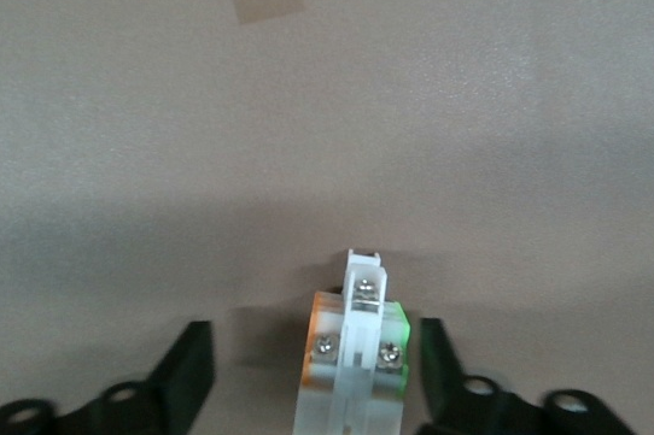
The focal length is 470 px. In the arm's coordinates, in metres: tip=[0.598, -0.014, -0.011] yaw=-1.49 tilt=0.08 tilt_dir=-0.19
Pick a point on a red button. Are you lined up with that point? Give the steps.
Red button: at (354, 375)
Where the gripper would land: (317, 339)
Gap right in the picture ~ 0.012 m
Gap up in the picture ~ 0.001 m
Picture right, in the arm's axes = (cos(yaw), sin(yaw)) = (cos(-1.49), sin(-1.49)) = (0.081, -0.997)
Picture up, in the arm's axes = (-sin(yaw), cos(yaw)) = (0.997, 0.081)
Move = gap right * picture right + gap up * picture up = 0.012 * (0.081, -0.997) + 0.001 * (0.997, 0.081) = (0.002, -0.012) m
Goal = tip + move = (0.598, -0.014) + (0.002, -0.012) = (0.600, -0.026) m
Distance to move = sqrt(0.002**2 + (-0.012)**2) = 0.012 m
Lined up (within 0.02 m)? 0.012 < 0.02, so yes
